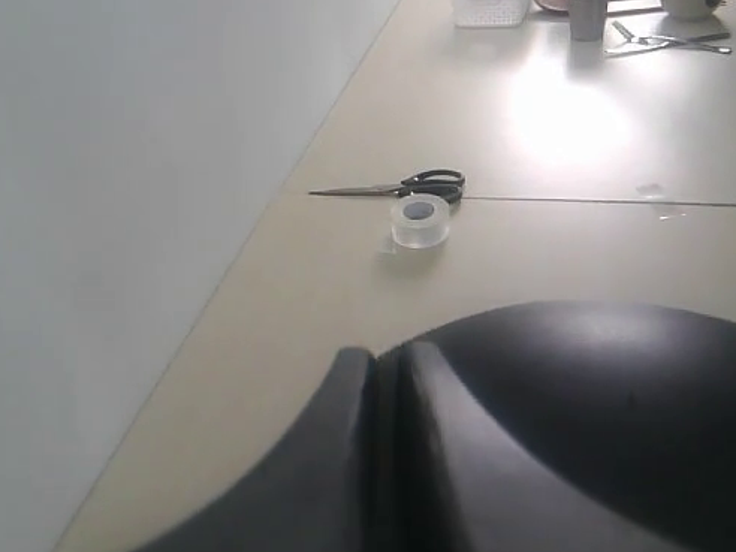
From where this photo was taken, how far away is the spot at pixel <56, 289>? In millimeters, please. approx. 561 mm
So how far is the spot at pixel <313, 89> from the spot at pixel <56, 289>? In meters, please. approx. 0.571 m
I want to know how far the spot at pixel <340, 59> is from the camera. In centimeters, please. approx. 113.9 cm
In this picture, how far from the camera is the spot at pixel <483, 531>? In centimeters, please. approx. 6.6 cm
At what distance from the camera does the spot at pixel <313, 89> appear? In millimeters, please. approx. 1036 mm
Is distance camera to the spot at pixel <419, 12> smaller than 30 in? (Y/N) N
